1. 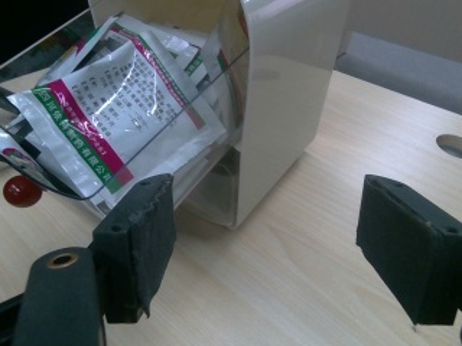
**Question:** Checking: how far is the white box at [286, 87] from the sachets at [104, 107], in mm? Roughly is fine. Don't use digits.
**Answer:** One hundred eighteen millimetres.

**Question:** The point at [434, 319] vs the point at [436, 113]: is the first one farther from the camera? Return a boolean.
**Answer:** False

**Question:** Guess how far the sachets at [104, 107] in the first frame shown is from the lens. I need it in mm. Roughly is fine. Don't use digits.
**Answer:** One hundred fifty-three millimetres.

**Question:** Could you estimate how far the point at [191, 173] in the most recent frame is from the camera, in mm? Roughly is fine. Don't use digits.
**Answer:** One hundred seventy-eight millimetres.

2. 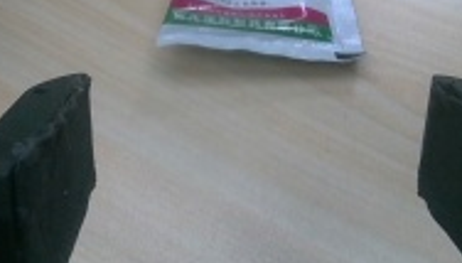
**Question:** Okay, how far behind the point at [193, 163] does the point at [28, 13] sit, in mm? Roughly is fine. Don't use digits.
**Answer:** Thirty-four millimetres.

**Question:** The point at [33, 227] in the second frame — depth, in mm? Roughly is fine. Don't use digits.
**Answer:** Seventy-two millimetres.

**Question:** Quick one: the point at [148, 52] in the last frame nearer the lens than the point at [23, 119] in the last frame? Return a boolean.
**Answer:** False

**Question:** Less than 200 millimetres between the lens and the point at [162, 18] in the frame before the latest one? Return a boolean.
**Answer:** False

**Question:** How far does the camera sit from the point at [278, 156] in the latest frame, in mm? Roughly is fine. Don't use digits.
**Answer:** One hundred sixty-four millimetres.

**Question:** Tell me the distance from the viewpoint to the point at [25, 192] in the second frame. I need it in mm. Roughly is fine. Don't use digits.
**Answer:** Sixty-nine millimetres.

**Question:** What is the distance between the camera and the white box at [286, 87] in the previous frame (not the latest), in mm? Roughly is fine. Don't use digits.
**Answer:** Two hundred twelve millimetres.

